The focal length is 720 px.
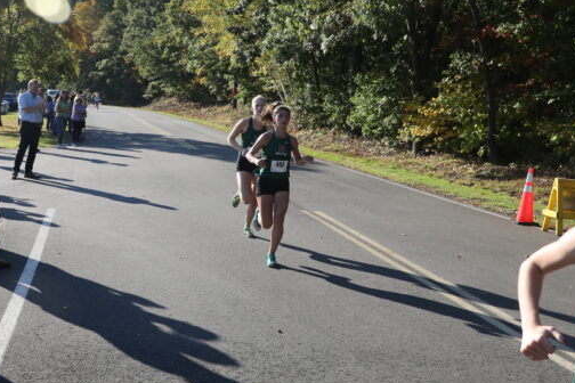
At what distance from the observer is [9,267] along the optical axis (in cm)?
824

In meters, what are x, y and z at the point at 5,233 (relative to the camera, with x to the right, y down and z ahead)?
(-3.94, 0.57, 10.14)

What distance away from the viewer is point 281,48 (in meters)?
30.4

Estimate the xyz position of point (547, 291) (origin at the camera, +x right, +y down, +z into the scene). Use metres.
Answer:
(2.87, 1.10, 7.95)

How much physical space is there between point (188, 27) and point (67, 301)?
5800 cm

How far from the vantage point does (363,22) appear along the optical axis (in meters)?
21.1

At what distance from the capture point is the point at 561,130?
60.4 feet

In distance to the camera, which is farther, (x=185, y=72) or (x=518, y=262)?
(x=185, y=72)

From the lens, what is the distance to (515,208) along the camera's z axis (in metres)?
14.9

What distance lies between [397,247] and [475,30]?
38.3 ft

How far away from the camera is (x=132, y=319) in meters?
6.61

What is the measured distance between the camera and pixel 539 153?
20721 mm

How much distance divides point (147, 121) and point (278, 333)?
41.6 meters

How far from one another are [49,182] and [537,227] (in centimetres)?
992

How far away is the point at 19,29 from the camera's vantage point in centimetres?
3221

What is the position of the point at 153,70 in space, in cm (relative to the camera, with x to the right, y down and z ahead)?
(-1413, -1286, 7607)

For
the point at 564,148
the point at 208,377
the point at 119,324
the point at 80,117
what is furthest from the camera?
the point at 80,117

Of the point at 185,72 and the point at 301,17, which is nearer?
the point at 301,17

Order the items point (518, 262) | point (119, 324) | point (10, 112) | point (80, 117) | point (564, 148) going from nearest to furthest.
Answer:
point (119, 324), point (518, 262), point (564, 148), point (80, 117), point (10, 112)

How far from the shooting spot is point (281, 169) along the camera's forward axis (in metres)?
8.97

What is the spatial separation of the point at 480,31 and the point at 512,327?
1486 cm

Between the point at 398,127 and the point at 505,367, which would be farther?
the point at 398,127

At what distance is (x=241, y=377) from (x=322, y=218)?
7193mm
